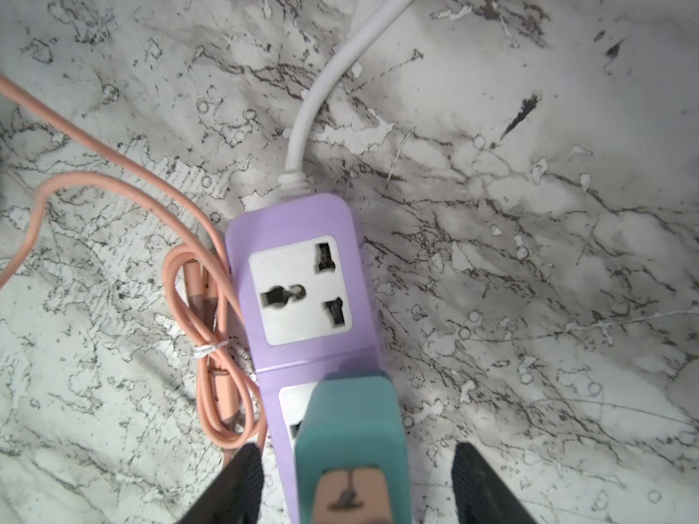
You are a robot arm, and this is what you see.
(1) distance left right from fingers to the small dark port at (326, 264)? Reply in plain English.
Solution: The arm's lateral step to align the jaws with the small dark port at (326, 264) is 1.2 centimeters left.
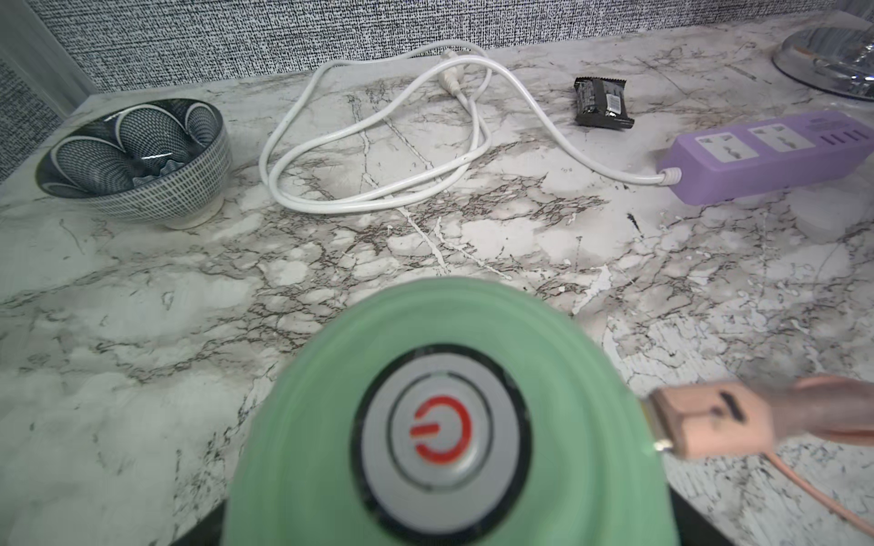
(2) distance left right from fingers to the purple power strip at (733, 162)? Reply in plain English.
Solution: The arm's lateral step to align the jaws with the purple power strip at (733, 162) is 21.3 centimeters right.
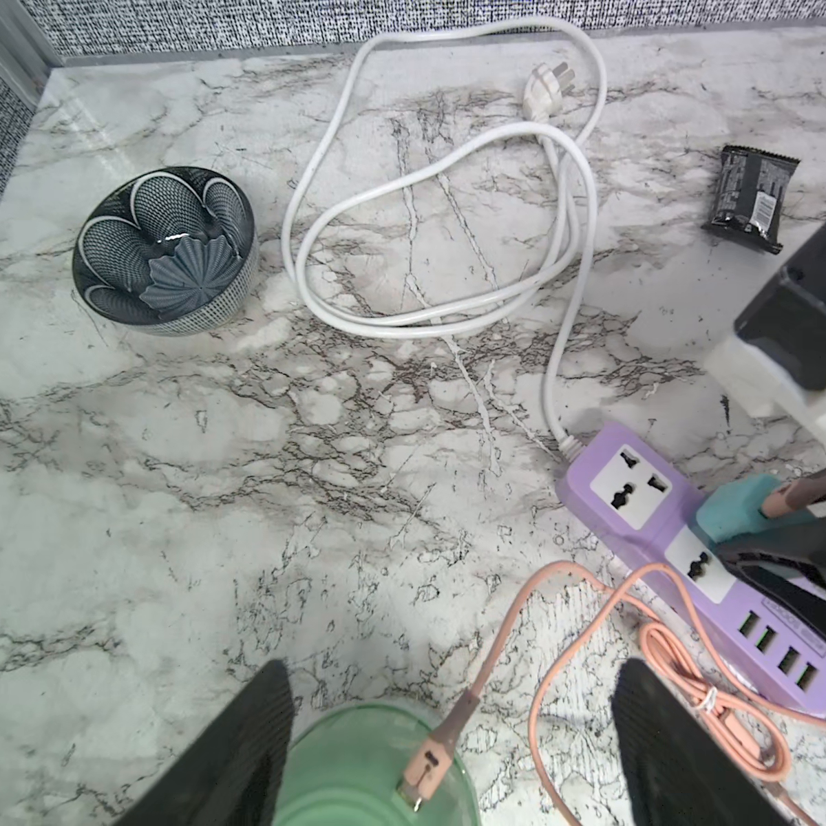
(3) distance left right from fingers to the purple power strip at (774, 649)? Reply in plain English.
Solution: The arm's lateral step to align the jaws with the purple power strip at (774, 649) is 16.1 centimeters right.
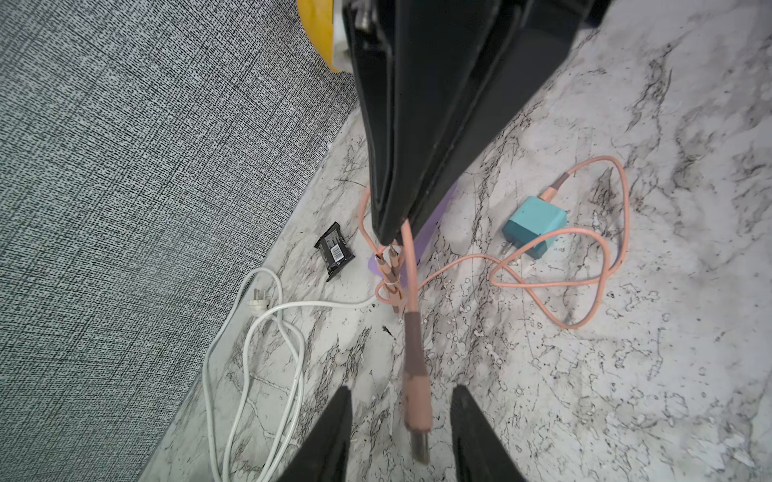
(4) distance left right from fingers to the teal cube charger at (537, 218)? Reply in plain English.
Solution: The arm's lateral step to align the jaws with the teal cube charger at (537, 218) is 13.3 centimeters right.
